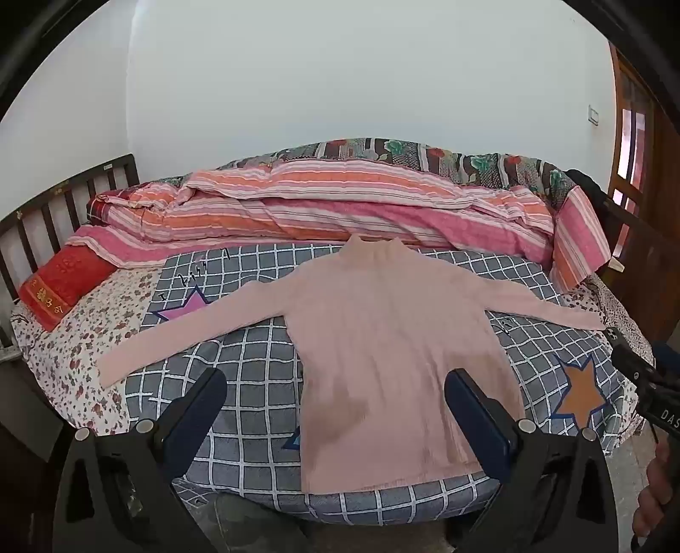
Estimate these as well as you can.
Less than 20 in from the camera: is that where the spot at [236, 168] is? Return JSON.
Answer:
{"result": false}
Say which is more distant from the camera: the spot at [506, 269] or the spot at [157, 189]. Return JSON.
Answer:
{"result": "spot at [157, 189]"}
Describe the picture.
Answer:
A pale pink long-sleeved sweater is spread out on a bed with a grey checked cover, with striped bedding piled along the wall behind it and dark gripper jaws in the foreground.
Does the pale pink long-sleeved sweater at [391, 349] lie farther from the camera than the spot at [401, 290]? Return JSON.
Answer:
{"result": false}
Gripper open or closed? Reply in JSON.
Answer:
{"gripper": "open"}
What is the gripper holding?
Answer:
Nothing
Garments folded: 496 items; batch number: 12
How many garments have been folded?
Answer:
496 garments have been folded.
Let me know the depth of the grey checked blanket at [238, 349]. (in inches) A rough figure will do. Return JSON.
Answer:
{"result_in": 15}
